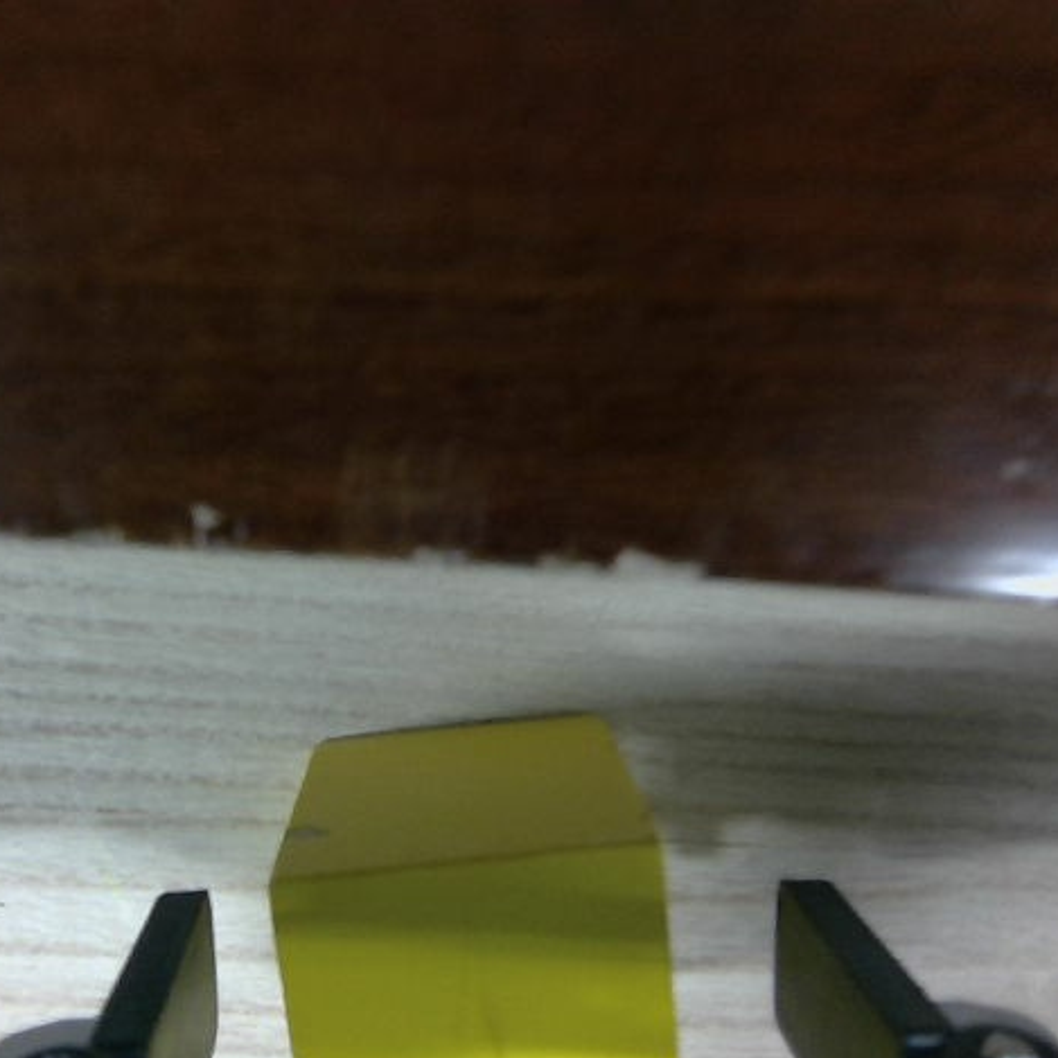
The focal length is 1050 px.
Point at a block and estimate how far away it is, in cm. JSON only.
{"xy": [470, 896], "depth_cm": 13.0}
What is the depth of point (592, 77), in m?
0.079
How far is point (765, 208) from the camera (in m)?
0.080
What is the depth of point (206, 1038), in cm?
14.3
